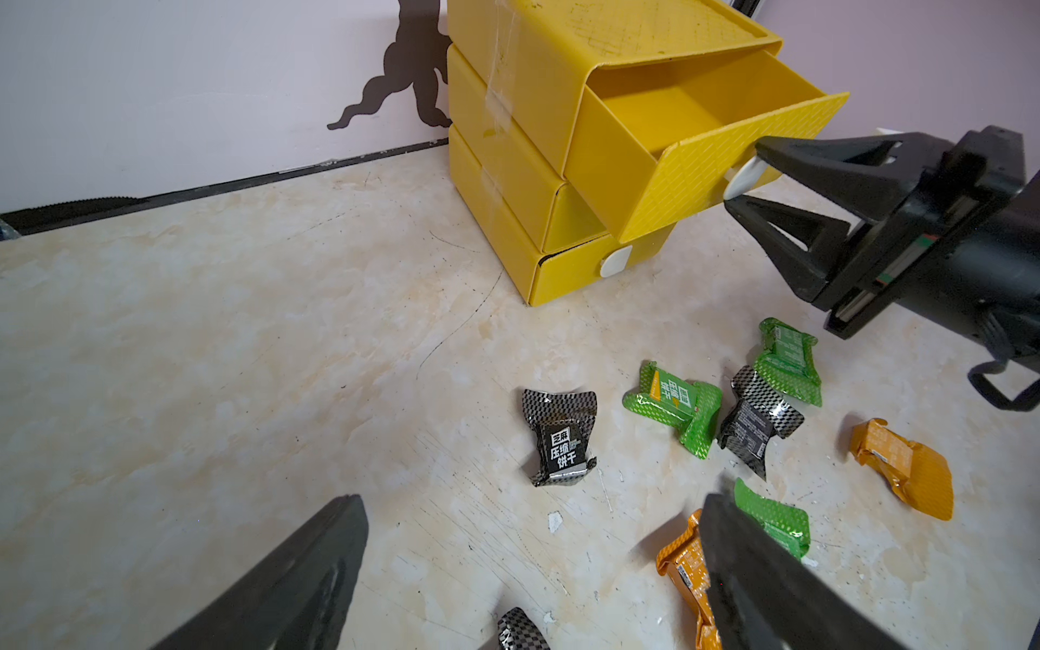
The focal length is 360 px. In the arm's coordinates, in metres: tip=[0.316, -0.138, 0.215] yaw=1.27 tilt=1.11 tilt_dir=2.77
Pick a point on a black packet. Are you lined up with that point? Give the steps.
Black packet: at (561, 414)
Spot straight below the gripper: (488, 566)
Gap right in the picture ≈ 0.058 m
Gap up in the picture ≈ 0.104 m
Picture right, in the arm's axes = (cos(yaw), sin(yaw)) = (cos(1.27), sin(1.27)) = (0.296, 0.955)
Picture up, in the arm's axes = (-sin(yaw), cos(yaw)) = (-0.955, 0.296)
Move = gap right × picture right + gap up × picture up = 0.058 × (0.296, 0.955) + 0.104 × (-0.955, 0.296) = (-0.082, 0.086) m
New position = tip + move = (0.316, -0.138) + (-0.082, 0.086) = (0.234, -0.052) m
Length of the move = √((-0.082)² + 0.086²) = 0.119 m
Lined up (within 0.02 m)? 0.119 ≥ 0.02, so no
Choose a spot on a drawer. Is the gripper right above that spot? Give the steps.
Drawer: at (561, 224)
Spot straight below the gripper: (488, 566)
Gap right in the picture ≈ 0.042 m
Gap up in the picture ≈ 0.207 m
Picture right, in the arm's axes = (cos(yaw), sin(yaw)) = (cos(1.27), sin(1.27)) = (0.296, 0.955)
Picture up, in the arm's axes = (-sin(yaw), cos(yaw)) = (-0.955, 0.296)
Move = gap right × picture right + gap up × picture up = 0.042 × (0.296, 0.955) + 0.207 × (-0.955, 0.296) = (-0.185, 0.101) m
New position = tip + move = (0.316, -0.138) + (-0.185, 0.101) = (0.131, -0.037) m
Length of the move = √((-0.185)² + 0.101²) = 0.211 m
Lined up (within 0.02 m)? 0.211 ≥ 0.02, so no
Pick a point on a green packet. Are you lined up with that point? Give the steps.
Green packet: at (677, 402)
Spot straight below the gripper: (488, 566)
Gap right in the picture ≈ 0.163 m
Gap up in the picture ≈ 0.116 m
Picture right, in the arm's axes = (cos(yaw), sin(yaw)) = (cos(1.27), sin(1.27)) = (0.296, 0.955)
Picture up, in the arm's axes = (-sin(yaw), cos(yaw)) = (-0.955, 0.296)
Move = gap right × picture right + gap up × picture up = 0.163 × (0.296, 0.955) + 0.116 × (-0.955, 0.296) = (-0.063, 0.190) m
New position = tip + move = (0.316, -0.138) + (-0.063, 0.190) = (0.253, 0.052) m
Length of the move = √((-0.063)² + 0.190²) = 0.200 m
Lined up (within 0.02 m)? 0.200 ≥ 0.02, so no
